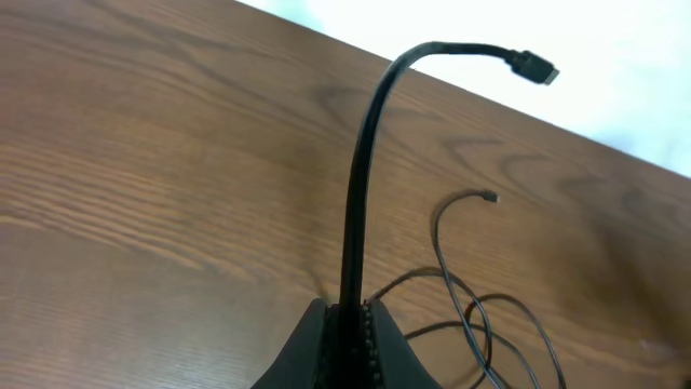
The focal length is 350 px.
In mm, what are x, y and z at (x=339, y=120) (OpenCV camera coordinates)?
(-12, -100, 473)

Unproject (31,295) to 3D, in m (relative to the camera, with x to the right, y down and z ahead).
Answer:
(-0.307, 0.097, 0.337)

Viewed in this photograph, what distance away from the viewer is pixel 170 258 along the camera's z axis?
0.38 metres

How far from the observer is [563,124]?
22.39 inches

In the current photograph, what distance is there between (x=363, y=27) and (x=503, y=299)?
1.350 ft

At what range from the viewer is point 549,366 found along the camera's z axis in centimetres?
46.0

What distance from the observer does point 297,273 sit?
0.41 m

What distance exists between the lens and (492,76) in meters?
0.50

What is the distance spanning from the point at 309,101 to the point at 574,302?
46.8 centimetres

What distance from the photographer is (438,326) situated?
1.428ft

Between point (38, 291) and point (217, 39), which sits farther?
point (217, 39)

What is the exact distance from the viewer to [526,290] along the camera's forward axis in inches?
18.95

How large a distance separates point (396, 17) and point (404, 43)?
0.146 feet

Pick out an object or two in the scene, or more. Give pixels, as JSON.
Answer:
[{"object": "plug", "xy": [531, 66]}]

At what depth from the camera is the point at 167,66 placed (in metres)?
0.43

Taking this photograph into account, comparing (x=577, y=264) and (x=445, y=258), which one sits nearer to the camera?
(x=445, y=258)

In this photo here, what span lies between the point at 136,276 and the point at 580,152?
25.92 inches

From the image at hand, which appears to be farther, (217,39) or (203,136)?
(217,39)
